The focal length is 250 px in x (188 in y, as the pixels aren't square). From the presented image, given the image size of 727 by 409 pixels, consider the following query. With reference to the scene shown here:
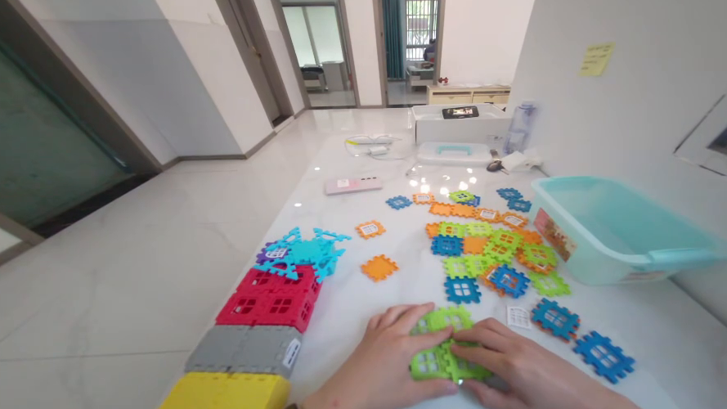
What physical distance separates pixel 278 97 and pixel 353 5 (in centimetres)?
181.3

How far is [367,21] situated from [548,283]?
13.549 ft

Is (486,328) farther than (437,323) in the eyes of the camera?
No

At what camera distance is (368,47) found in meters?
3.171

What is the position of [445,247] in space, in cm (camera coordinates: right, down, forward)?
(15.5, 10.4, 46.7)

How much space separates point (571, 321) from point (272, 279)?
42.7 cm

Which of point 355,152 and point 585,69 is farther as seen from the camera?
point 355,152

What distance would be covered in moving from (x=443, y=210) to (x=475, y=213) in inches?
2.80

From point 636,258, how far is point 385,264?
35.9 centimetres

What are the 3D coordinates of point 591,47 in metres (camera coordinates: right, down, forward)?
(0.484, -0.441, 0.418)

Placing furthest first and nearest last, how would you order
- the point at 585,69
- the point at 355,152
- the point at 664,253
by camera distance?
the point at 355,152 > the point at 585,69 > the point at 664,253

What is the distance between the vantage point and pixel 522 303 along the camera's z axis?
364mm

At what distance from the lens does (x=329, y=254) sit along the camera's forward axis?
1.439 feet

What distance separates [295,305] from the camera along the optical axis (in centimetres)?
38.1

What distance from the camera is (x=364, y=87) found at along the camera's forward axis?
3.617 meters

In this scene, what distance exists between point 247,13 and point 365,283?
12.190 feet

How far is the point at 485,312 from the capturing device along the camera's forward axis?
0.365 metres

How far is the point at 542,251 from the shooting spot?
16.61 inches

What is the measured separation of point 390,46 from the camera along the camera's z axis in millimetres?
5761

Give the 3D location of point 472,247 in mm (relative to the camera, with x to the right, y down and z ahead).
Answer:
(205, 105, 458)

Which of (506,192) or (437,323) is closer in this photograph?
(437,323)

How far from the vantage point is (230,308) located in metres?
0.397

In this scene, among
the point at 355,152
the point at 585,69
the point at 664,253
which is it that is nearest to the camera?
the point at 664,253
